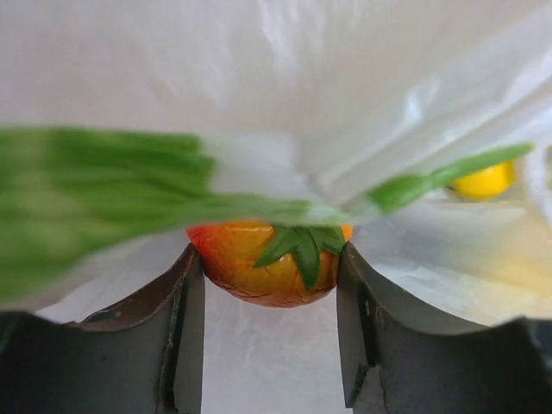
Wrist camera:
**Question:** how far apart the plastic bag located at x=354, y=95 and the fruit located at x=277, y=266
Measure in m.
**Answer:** 0.115 metres

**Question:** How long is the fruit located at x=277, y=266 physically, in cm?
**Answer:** 5.1 centimetres

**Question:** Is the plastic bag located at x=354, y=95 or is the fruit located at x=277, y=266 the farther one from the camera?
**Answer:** the plastic bag

